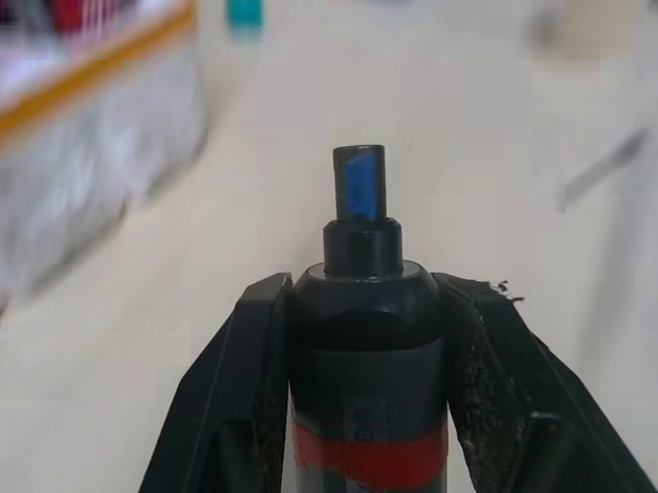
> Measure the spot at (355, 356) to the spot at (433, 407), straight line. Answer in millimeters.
Approx. 19 mm.
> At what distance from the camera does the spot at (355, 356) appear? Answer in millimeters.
Approx. 77 mm.
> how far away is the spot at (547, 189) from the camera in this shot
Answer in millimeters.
Approx. 281 mm.
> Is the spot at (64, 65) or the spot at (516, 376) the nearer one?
The spot at (516, 376).
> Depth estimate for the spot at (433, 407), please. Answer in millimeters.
Approx. 81 mm.
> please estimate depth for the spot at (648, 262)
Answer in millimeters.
Approx. 250 mm.
